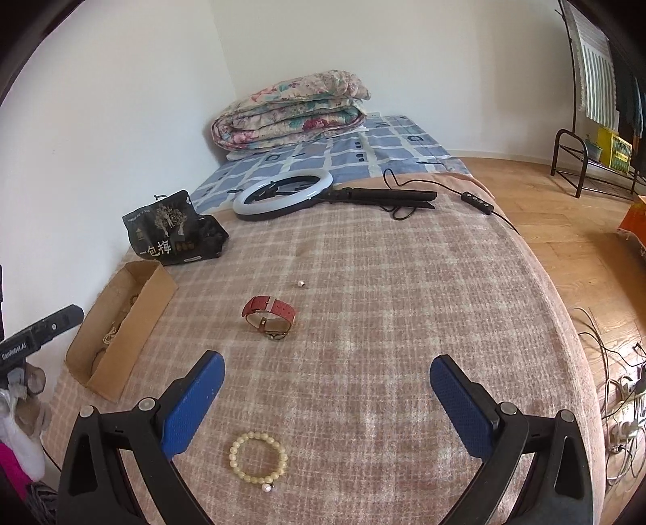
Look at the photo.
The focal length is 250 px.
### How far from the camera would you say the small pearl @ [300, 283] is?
Its depth is about 34.1 cm.

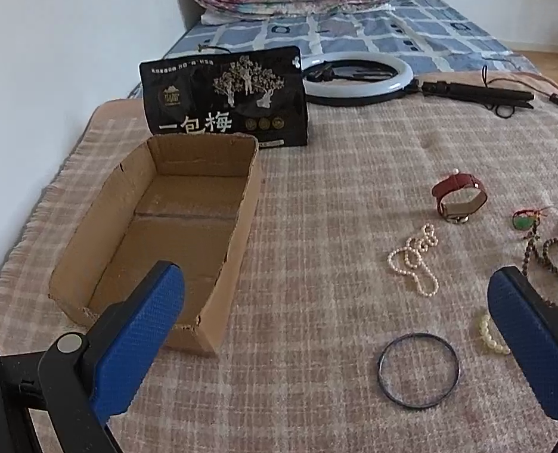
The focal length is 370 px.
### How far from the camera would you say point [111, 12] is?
Its depth is about 67.2 cm.

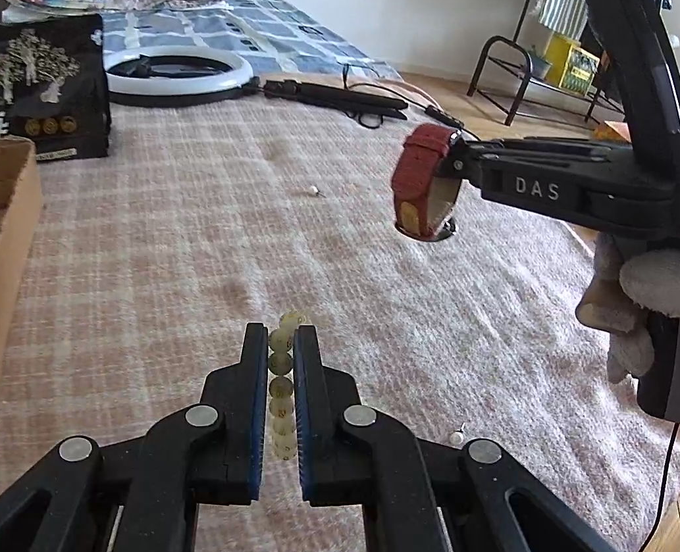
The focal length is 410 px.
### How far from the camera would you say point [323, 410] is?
Its depth is about 8.5 cm.

